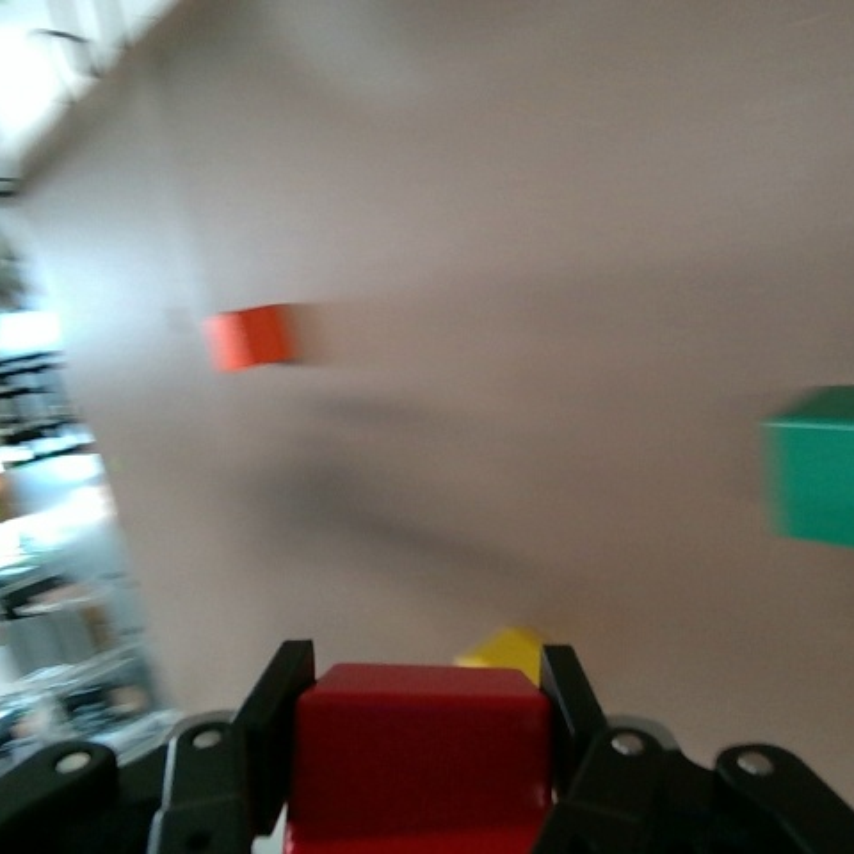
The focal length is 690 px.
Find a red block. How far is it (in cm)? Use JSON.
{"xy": [417, 757], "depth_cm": 13.3}
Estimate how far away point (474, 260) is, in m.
0.42
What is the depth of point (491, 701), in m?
0.14
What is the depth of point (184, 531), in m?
1.02
